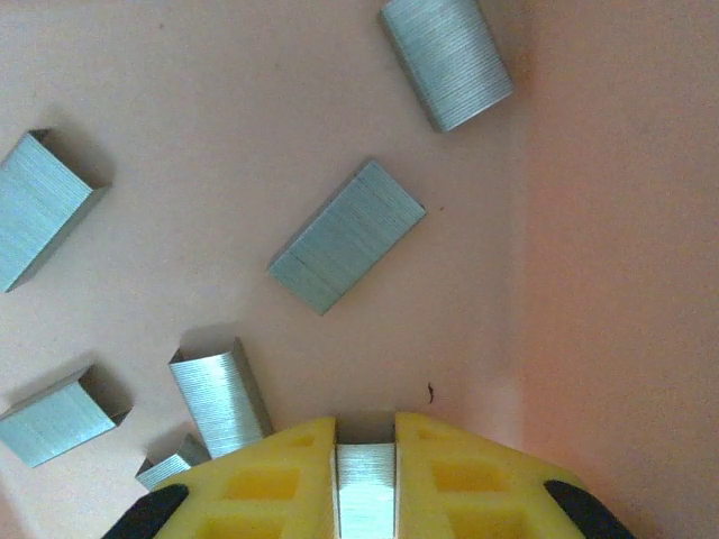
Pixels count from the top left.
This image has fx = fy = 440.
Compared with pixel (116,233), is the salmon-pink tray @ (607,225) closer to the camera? yes
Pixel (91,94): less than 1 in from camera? no
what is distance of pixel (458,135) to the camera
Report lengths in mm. I'd say 70 mm.
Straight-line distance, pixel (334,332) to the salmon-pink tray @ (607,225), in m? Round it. Around 0.05 m, point to point.
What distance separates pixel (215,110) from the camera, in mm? 66 mm.
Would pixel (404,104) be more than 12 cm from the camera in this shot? no
